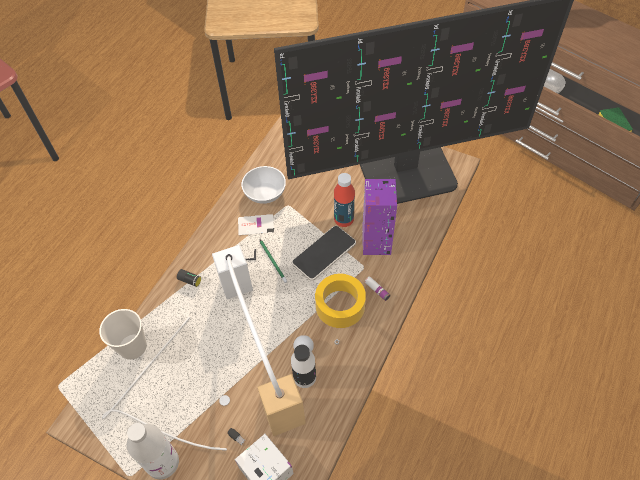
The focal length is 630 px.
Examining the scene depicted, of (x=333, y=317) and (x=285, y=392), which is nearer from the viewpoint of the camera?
(x=285, y=392)

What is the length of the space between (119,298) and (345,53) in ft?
4.72

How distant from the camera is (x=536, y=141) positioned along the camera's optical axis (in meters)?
2.58

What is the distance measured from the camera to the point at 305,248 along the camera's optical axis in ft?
4.93

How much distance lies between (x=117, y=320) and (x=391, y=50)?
79.4 cm

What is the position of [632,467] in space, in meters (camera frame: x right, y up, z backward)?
(0.952, -0.693, -1.930)

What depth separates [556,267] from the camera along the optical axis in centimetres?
233.2

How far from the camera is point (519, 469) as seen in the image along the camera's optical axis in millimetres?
1935

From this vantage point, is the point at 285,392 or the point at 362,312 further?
the point at 362,312

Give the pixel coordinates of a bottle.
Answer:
(152, 450)

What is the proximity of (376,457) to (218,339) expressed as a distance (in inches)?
33.32

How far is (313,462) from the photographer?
4.019 ft

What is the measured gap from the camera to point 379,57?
4.183 feet

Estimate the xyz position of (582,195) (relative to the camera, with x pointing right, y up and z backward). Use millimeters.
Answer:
(1042, 177, -2514)

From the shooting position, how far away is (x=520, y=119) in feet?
5.08

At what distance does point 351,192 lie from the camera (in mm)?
1442

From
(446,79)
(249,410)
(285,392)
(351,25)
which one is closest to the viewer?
(285,392)

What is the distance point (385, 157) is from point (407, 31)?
36.4 centimetres
